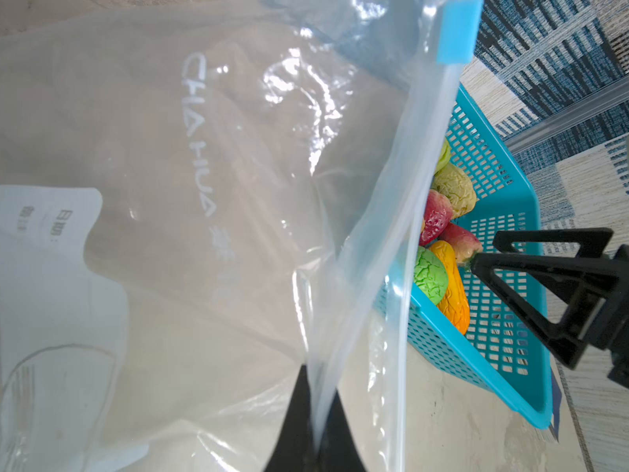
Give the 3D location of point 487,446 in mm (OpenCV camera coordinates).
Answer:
(233, 264, 359)

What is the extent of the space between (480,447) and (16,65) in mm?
600

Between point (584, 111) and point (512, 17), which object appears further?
point (584, 111)

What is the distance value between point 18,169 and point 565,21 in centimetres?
74.0

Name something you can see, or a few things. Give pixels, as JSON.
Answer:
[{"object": "light-blue slider", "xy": [459, 31]}]

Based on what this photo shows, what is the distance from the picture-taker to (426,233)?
0.362 m

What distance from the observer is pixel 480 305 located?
1.175 feet

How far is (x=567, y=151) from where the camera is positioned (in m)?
0.618

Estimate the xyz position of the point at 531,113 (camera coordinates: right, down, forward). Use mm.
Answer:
(524, -277, 619)

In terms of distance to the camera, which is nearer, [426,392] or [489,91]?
[426,392]

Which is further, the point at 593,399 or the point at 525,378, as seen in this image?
the point at 593,399

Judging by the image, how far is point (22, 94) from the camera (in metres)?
0.191

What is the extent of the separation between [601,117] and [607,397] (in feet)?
1.799

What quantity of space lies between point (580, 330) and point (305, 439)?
203 mm

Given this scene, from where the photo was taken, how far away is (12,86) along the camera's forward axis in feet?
0.619

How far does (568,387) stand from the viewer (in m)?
0.574

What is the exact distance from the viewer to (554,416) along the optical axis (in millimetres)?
456

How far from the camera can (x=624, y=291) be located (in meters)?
0.156
